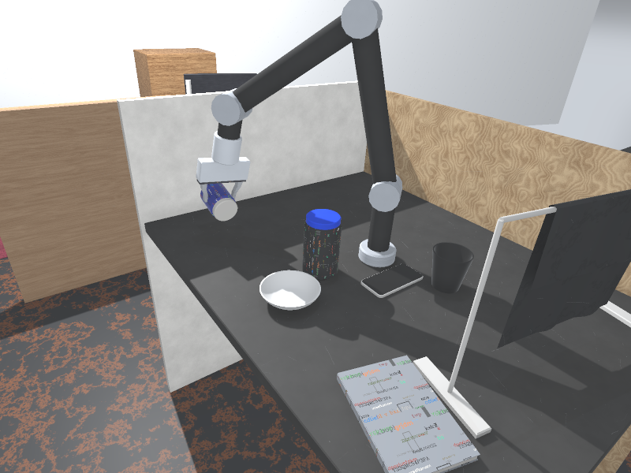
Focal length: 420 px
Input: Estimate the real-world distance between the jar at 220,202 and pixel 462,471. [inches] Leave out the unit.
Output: 30.3
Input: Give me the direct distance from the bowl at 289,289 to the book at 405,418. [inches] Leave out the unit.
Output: 15.0
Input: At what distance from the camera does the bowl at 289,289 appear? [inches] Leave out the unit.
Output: 36.5
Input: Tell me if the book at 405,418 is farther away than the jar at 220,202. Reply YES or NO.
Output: NO.
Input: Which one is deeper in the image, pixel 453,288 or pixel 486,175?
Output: pixel 486,175
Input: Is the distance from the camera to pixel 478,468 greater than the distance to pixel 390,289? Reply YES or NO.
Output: NO.
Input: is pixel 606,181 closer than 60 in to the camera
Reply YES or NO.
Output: YES.
